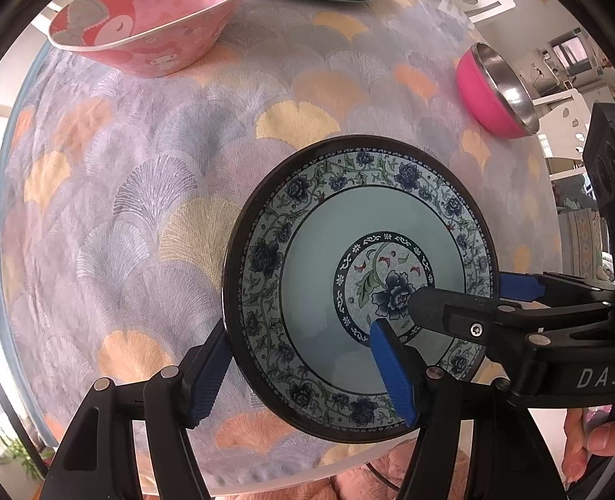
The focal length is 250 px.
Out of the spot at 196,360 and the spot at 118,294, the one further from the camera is the spot at 118,294.
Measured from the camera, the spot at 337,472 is 0.19 meters away.
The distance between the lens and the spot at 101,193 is 0.15 meters.
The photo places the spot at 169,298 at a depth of 0.16 meters.
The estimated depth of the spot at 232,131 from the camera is 0.18 meters.
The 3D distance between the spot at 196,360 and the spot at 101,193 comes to 0.17 meters.
